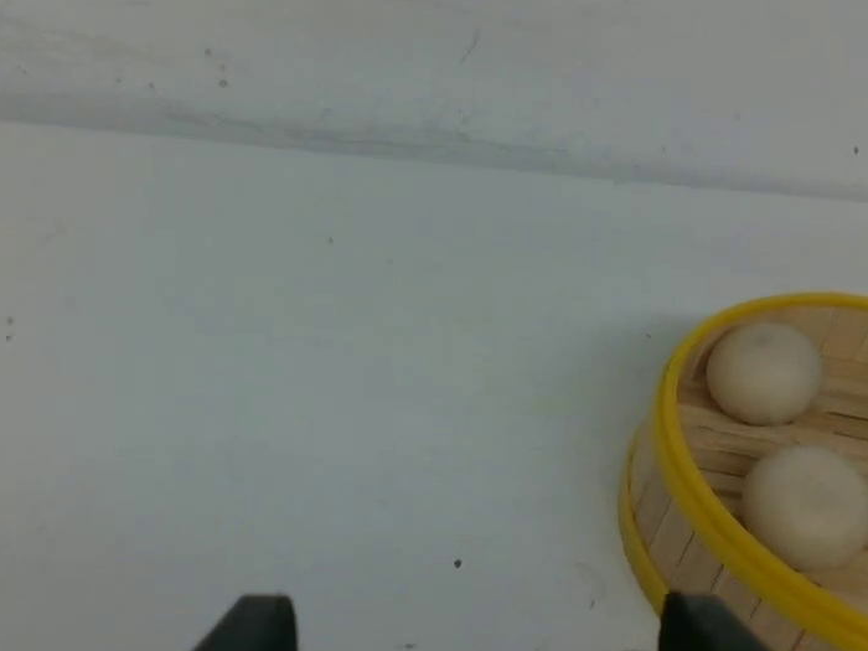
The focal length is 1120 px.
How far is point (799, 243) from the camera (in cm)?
73.2
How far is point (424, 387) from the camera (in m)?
0.562
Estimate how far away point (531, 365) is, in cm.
59.0
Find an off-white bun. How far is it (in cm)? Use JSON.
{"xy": [765, 367], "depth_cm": 52.0}
